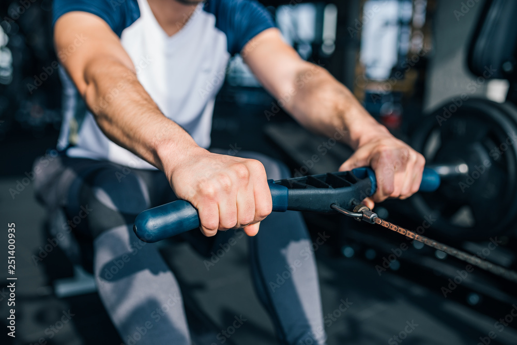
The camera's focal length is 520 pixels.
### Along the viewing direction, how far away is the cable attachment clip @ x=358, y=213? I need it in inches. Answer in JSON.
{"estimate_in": 27.0}

